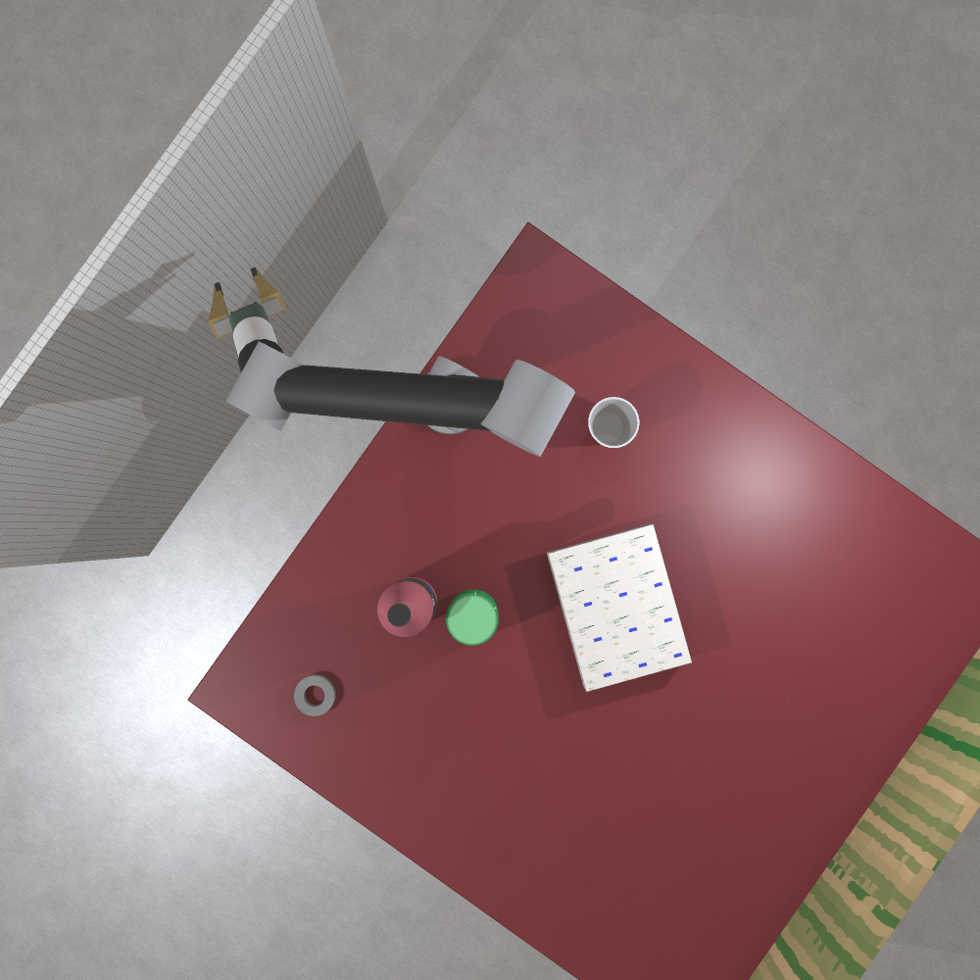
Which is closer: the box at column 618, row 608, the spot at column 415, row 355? the box at column 618, row 608
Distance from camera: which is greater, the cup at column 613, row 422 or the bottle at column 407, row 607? the cup
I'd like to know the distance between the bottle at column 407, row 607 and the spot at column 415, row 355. approx. 1.32 metres
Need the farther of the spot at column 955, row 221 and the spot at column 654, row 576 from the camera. the spot at column 955, row 221
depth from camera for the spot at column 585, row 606 approx. 1.94 metres
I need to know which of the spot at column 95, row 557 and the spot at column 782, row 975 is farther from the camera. the spot at column 95, row 557
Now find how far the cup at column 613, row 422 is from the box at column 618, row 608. approx. 0.29 metres
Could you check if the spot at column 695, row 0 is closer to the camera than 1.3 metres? no
